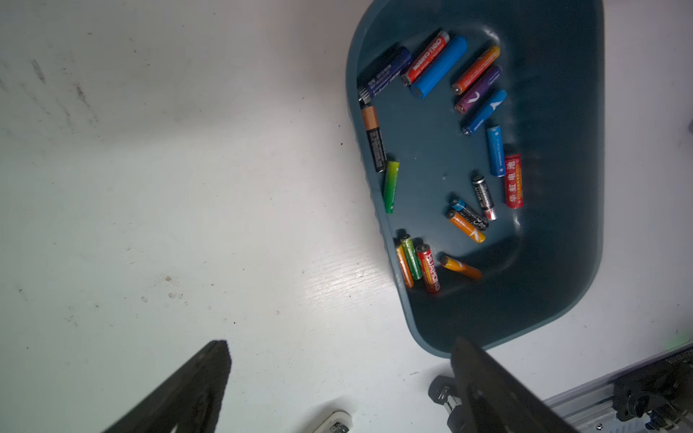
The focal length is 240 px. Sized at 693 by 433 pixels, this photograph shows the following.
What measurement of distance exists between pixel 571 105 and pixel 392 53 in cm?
13.6

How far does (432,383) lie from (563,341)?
17.6 centimetres

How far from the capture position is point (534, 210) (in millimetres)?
231

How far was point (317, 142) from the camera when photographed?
200 mm

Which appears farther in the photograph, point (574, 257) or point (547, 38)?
point (574, 257)

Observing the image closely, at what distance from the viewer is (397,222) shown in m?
0.225

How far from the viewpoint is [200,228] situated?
0.662 feet

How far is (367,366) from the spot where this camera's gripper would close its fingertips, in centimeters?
20.0

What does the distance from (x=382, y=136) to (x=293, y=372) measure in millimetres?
235

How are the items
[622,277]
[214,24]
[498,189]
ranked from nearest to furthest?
[214,24], [498,189], [622,277]

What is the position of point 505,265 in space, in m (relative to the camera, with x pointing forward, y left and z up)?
(0.249, -0.165, -0.049)

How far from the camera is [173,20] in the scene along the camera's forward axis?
0.167 metres

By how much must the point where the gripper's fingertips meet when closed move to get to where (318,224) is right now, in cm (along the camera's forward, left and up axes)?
(12.1, 2.3, 4.2)

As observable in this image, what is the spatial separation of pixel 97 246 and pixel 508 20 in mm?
362

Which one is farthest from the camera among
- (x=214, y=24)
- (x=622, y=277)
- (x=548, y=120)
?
(x=622, y=277)

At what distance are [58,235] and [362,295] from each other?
0.828ft

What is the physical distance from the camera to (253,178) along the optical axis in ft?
0.652

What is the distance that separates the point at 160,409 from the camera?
0.204 feet

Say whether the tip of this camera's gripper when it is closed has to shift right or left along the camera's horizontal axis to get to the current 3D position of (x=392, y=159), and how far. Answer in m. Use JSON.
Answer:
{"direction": "right", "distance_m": 0.042}

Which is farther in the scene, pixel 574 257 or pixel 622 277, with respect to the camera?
pixel 622 277

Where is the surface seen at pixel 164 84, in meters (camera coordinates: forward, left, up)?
(0.175, 0.129, 0.087)

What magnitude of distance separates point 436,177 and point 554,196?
10.0 cm

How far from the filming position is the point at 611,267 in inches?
11.19

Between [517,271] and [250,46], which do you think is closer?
[250,46]

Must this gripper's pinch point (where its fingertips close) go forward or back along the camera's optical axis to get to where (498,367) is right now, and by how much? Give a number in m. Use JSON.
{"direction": "back", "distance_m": 0.020}

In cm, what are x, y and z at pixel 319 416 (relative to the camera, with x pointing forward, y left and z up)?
(27.0, 2.7, -21.1)

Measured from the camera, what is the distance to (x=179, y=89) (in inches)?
6.95
